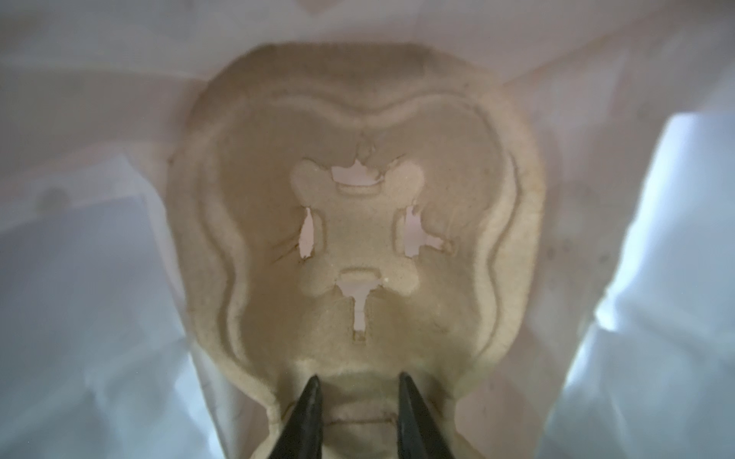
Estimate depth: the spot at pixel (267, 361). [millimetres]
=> Close to 87 millimetres.
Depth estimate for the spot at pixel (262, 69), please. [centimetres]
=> Close to 6.6 centimetres.
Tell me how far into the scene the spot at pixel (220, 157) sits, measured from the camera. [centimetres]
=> The depth is 6.8 centimetres.
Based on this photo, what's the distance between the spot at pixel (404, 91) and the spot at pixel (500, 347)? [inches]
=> About 3.1 inches apart.
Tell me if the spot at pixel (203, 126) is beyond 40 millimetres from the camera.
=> Yes
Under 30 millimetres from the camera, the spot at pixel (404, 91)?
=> No
